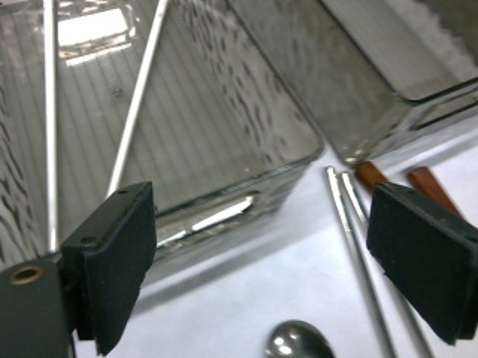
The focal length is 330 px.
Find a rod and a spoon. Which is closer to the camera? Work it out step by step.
Rod: pixel (130, 124), depth ≈ 23.0 cm
Spoon: pixel (298, 340), depth ≈ 18.0 cm
Depths: 18.0 < 23.0
Closer to the camera: spoon
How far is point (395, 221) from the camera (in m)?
0.088
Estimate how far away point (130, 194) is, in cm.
8.8
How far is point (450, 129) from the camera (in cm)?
26.3
